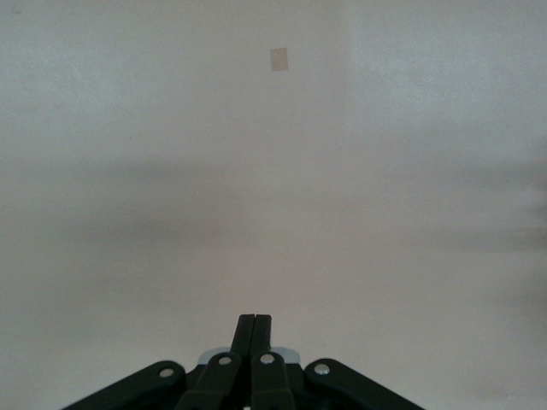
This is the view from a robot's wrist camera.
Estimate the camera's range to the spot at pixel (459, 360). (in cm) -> 59.7 cm
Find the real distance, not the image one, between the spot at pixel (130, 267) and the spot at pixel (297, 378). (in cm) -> 51.8 cm
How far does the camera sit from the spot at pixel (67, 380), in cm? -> 62.8 cm
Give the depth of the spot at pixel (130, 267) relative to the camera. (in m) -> 0.561 m
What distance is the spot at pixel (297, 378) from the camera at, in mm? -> 112 mm
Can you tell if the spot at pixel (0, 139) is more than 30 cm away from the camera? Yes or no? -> yes
